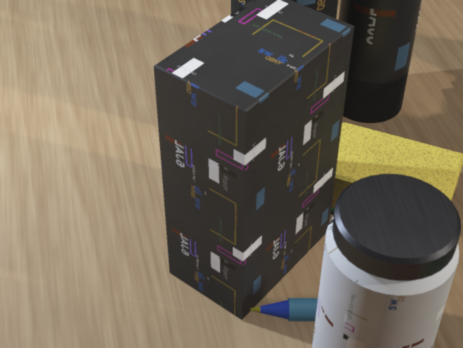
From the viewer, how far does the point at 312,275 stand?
1.743 ft

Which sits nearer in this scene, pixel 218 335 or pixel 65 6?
pixel 218 335

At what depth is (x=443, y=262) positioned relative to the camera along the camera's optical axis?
1.161ft

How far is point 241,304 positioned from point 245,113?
15.1 cm

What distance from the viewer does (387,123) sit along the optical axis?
0.647m

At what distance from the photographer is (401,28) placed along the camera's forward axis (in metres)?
0.589

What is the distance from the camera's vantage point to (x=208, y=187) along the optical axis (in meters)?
0.446

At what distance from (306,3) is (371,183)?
190mm

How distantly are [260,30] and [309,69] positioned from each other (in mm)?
38

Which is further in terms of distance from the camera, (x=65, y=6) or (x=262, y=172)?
(x=65, y=6)

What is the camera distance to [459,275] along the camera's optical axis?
1.743 ft

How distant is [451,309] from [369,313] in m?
0.162

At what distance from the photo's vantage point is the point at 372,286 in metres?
0.359

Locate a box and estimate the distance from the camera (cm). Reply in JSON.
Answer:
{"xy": [250, 146], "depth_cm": 40.9}

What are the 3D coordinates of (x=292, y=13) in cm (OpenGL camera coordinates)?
(3.5, 9.1, -45.3)

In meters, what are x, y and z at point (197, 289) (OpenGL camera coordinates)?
(-0.022, -0.075, -0.519)

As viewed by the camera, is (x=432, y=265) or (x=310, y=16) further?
(x=310, y=16)

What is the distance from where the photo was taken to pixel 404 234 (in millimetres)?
356
